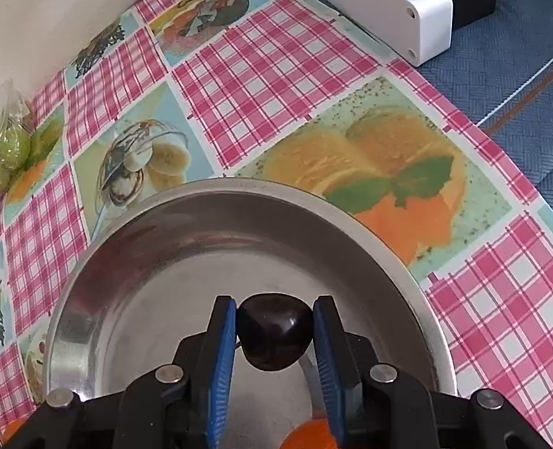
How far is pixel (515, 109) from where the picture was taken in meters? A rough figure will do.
approx. 0.16 metres
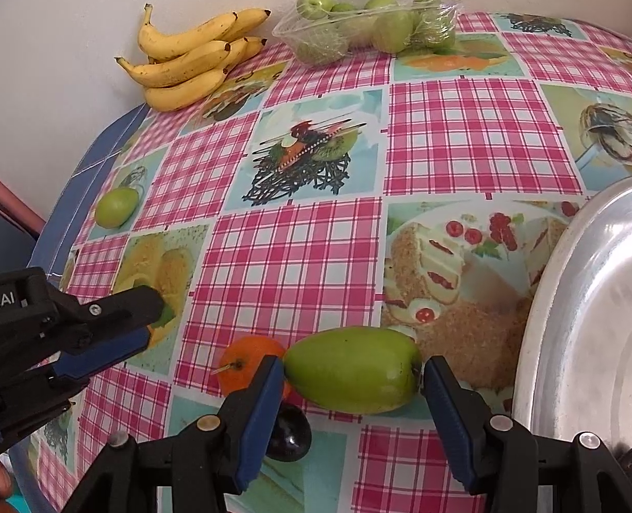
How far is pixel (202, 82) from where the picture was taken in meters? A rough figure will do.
approx. 0.35 metres
